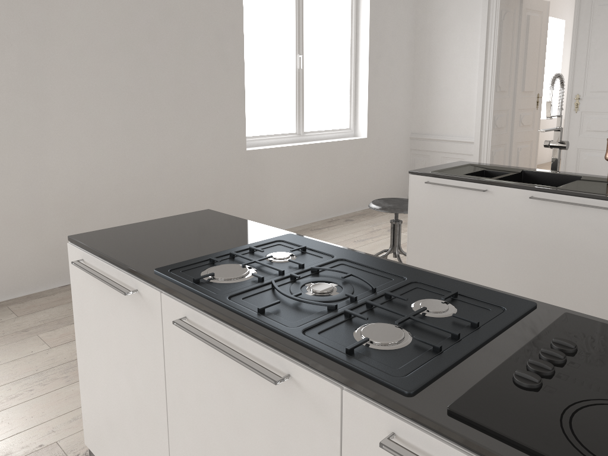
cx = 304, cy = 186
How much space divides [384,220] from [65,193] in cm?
316

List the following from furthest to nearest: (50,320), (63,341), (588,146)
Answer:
(588,146) → (50,320) → (63,341)

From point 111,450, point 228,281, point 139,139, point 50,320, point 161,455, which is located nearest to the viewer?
point 228,281

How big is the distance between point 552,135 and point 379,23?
5.61 m

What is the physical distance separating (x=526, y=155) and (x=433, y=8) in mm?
2150

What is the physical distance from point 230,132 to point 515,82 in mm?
3582

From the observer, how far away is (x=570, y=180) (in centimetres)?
302

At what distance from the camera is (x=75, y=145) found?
12.1 feet

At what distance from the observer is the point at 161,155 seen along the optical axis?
4173mm

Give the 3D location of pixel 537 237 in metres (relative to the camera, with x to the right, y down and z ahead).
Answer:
(1.19, 0.26, 2.69)

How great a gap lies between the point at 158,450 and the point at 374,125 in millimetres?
4941

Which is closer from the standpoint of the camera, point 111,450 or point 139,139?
point 111,450

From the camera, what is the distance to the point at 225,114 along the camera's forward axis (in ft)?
15.0

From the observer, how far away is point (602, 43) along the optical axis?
5444 mm

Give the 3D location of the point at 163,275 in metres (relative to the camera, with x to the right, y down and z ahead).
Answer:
(-0.38, 0.24, 1.40)

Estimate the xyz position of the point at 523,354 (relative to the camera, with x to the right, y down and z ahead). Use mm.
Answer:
(410, 313, 978)

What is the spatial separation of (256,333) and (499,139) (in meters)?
5.60

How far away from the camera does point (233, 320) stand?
114 centimetres

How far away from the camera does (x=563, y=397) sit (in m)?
0.84

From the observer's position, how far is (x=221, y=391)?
1.20 meters

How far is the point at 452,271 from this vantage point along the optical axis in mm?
3066

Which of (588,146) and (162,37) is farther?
(588,146)

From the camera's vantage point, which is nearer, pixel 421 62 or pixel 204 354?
pixel 204 354
